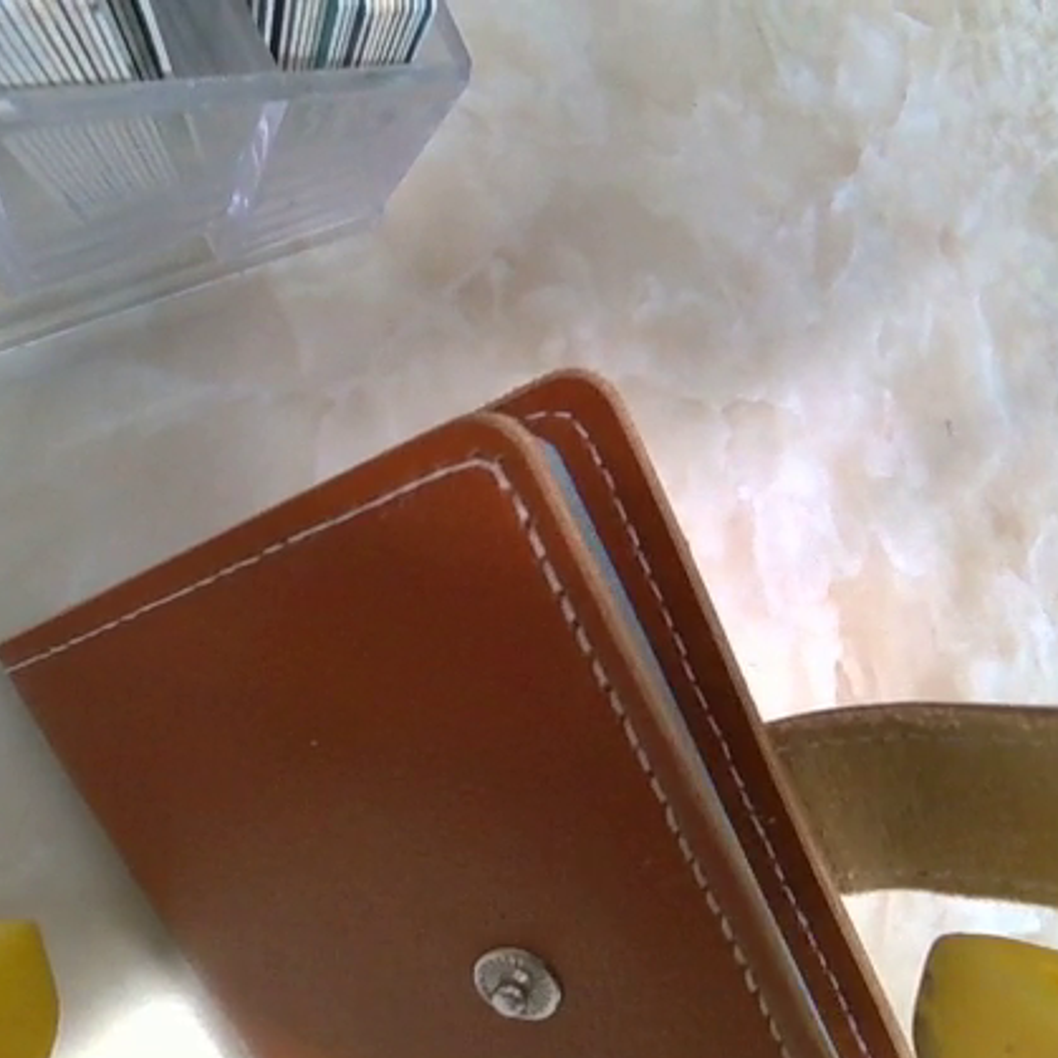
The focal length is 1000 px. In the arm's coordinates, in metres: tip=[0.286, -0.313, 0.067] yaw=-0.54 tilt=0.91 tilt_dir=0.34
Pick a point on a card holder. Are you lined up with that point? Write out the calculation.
Card holder: at (422, 809)
Where the gripper would land, going straight down: (486, 977)
Gap right in the image ≈ -0.008 m
Gap up in the image ≈ 0.016 m
Image right, in the arm's axes = (cos(yaw), sin(yaw)) = (cos(-0.54), sin(-0.54)) = (0.858, -0.514)
Image up, in the arm's axes = (-sin(yaw), cos(yaw)) = (0.514, 0.858)
Move = gap right × image right + gap up × image up = -0.008 × (0.858, -0.514) + 0.016 × (0.514, 0.858) = (0.001, 0.018) m
New position = tip + move = (0.286, -0.313) + (0.001, 0.018) = (0.287, -0.295) m
Distance to move = √(0.001² + 0.018²) = 0.018 m
Lined up (within 0.02 m)? 0.018 < 0.02, so yes
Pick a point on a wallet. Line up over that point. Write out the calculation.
Wallet: at (369, 784)
Where the gripper would land, going straight down: (486, 977)
Gap right in the image ≈ -0.011 m
Gap up in the image ≈ 0.019 m
Image right, in the arm's axes = (cos(yaw), sin(yaw)) = (cos(-0.54), sin(-0.54)) = (0.858, -0.514)
Image up, in the arm's axes = (-sin(yaw), cos(yaw)) = (0.514, 0.858)
Move = gap right × image right + gap up × image up = -0.011 × (0.858, -0.514) + 0.019 × (0.514, 0.858) = (0.000, 0.022) m
New position = tip + move = (0.286, -0.313) + (0.000, 0.022) = (0.286, -0.291) m
Distance to move = √(0.000² + 0.022²) = 0.022 m
Already lined up (within 0.02 m)? 0.022 ≥ 0.02, so no
